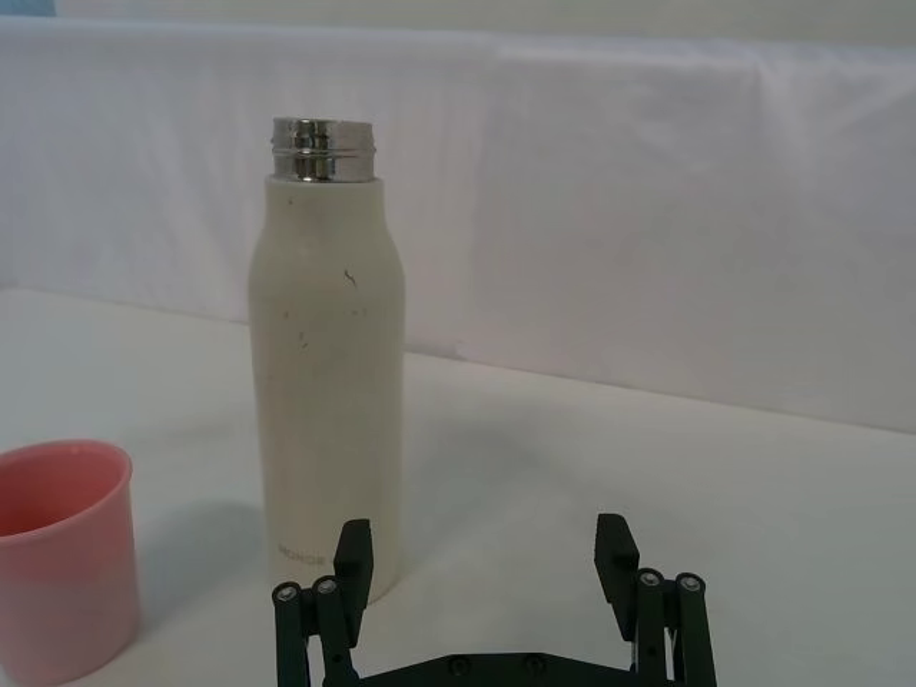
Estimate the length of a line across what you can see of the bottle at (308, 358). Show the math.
Physical size ≈ 6.2 cm
Opposite edges: (254, 358), (401, 358)
Apparent size = 401 - 254 = 147 px
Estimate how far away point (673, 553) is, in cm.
33.2
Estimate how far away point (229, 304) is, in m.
0.628
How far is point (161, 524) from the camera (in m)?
0.330
